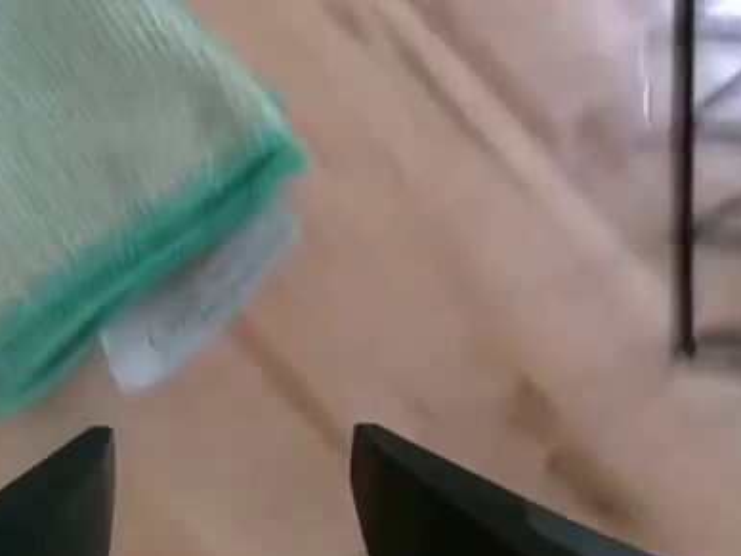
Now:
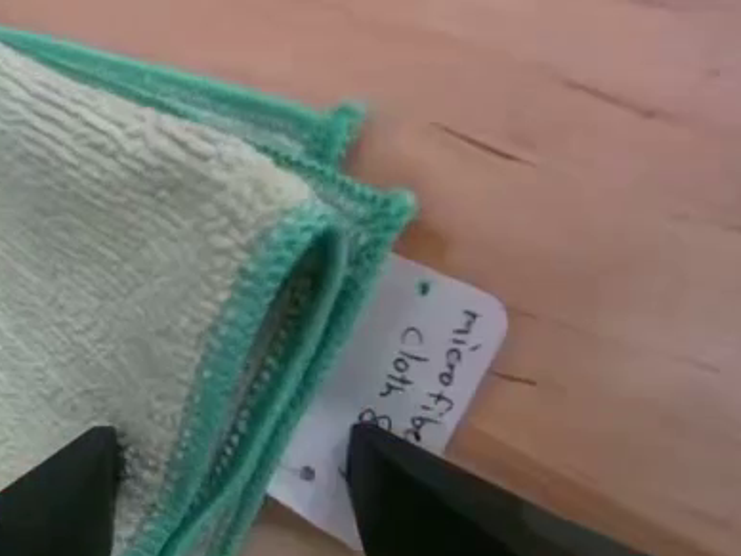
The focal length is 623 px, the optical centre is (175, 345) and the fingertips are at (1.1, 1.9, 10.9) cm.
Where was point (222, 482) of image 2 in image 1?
[104, 284]
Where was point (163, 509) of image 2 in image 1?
[63, 276]
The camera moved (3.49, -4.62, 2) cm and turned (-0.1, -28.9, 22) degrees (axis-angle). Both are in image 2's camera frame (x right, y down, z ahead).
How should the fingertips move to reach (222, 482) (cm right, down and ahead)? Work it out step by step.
Same point in image 1: (104, 284)
Lens distortion: small
Corrected for the turn = (104, 284) rotated by (0.1, 28.9, -22) degrees = (403, 249)
Disparity in y = 249 - 482 = -233 px
Pixels from centre = 249 - 345 = -96 px
Depth = (focal length × move down - pixels from centre × move ahead) / disparity = (623 × (-4.62) - (-96) × 2) / (-233) = (-2878.26 - (-192)) / (-233) = -2686.26 / (-233) = 11.5 cm
Right of the camera = (x - centre x) × depth / focal length = (222 - 175) × 11.5 / 623 = 0.9 cm
Down from the camera = (y - centre y) × depth / focal length = (482 - 345) × 11.5 / 623 = 2.5 cm
From the fingertips = (right, down, depth) - fingertips = (0.9, 2.5, 11.5) - (1.1, 1.9, 10.9) = (-0.2, 0.6, 0.6) cm
Between the fingers? yes
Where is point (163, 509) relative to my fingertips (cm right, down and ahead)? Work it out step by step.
Same point in image 1: (63, 276)
Lens distortion: small
Corrected for the turn = (63, 276) rotated by (0.1, 28.9, -22) degrees = (359, 259)
Disparity in y = 259 - 509 = -250 px
Pixels from centre = 259 - 345 = -86 px
Depth = (focal length × move down - pixels from centre × move ahead) / disparity = (623 × (-4.62) - (-86) × 2) / (-250) = (-2878.26 - (-172)) / (-250) = -2706.26 / (-250) = 10.8 cm
Right of the camera = (x - centre x) × depth / focal length = (163 - 175) × 10.8 / 623 = -0.2 cm
Down from the camera = (y - centre y) × depth / focal length = (509 - 345) × 10.8 / 623 = 2.8 cm
From the fingertips = (right, down, depth) - fingertips = (-0.2, 2.8, 10.8) - (1.1, 1.9, 10.9) = (-1.3, 0.9, -0.1) cm
Between the fingers? yes
